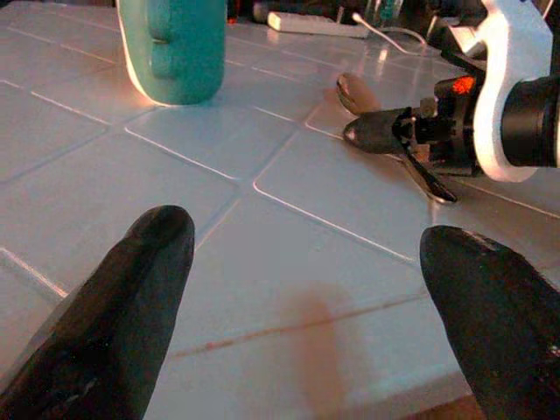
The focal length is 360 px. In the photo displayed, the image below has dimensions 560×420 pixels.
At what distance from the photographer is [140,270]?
6.9cm

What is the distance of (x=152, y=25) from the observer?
0.747 feet

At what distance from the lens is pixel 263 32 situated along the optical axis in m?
0.589

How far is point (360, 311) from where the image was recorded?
14.4cm

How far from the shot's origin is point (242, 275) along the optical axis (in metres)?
0.152

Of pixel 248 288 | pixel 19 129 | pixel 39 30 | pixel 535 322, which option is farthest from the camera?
pixel 39 30

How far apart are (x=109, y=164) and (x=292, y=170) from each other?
11.0 cm

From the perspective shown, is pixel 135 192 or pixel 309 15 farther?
pixel 309 15

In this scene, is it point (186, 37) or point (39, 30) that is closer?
point (186, 37)

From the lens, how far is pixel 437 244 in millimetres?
92

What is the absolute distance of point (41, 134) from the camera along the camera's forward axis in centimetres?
22.9

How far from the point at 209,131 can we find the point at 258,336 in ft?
0.559

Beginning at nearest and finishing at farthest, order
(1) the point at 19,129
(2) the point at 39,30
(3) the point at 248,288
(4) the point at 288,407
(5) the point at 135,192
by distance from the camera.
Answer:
(4) the point at 288,407 → (3) the point at 248,288 → (5) the point at 135,192 → (1) the point at 19,129 → (2) the point at 39,30

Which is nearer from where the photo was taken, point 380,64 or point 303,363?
point 303,363

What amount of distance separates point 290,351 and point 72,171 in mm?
158

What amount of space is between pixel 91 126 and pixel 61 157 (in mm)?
45

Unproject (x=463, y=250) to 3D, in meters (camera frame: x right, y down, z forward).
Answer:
(0.043, 0.010, 0.082)

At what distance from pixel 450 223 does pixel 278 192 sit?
3.89 inches

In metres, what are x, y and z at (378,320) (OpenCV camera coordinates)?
(0.039, 0.045, 0.141)

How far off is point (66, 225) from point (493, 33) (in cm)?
24.0

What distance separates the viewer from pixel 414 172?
0.229 meters

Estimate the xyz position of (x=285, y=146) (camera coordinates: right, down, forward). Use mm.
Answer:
(3, -43, 254)

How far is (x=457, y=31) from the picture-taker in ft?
0.696
